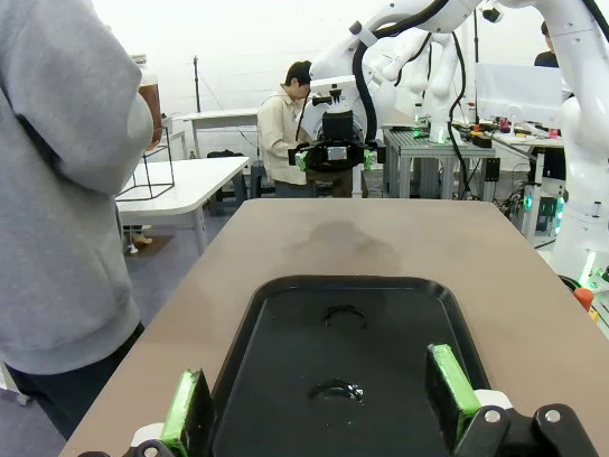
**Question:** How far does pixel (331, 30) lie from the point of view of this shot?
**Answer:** 3.41 metres

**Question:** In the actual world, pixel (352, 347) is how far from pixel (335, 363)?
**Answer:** 0.03 metres

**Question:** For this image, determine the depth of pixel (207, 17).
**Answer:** 3.47 metres

